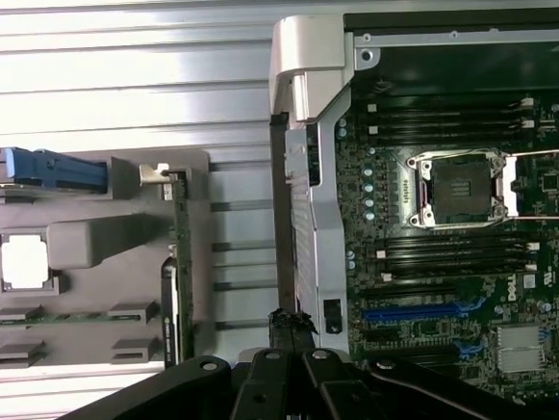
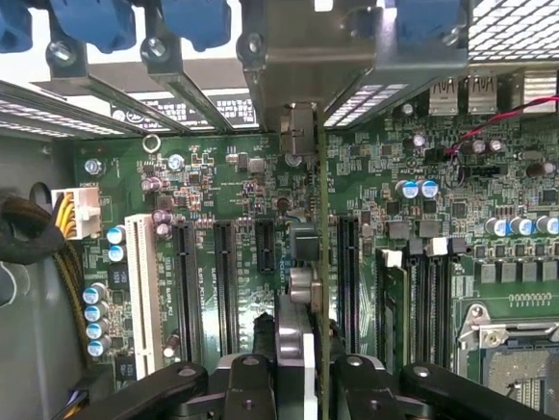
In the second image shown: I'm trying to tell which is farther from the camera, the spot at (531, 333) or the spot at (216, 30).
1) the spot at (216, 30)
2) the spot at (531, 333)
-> 2)
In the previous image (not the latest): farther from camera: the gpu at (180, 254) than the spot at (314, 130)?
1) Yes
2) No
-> 1)
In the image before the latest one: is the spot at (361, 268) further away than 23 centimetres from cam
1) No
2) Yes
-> 2)
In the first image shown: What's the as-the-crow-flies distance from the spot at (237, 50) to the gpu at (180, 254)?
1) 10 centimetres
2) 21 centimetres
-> 2)
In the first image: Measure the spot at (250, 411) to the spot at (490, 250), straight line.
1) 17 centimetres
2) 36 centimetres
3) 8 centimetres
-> 2)
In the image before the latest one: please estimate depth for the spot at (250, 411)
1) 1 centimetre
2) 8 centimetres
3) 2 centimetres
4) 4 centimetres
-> 2)
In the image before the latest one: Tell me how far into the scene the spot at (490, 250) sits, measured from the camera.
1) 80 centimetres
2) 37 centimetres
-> 2)
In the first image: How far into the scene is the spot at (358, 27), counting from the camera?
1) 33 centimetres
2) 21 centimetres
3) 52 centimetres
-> 2)
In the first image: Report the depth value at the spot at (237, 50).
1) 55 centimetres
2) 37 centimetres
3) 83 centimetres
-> 2)
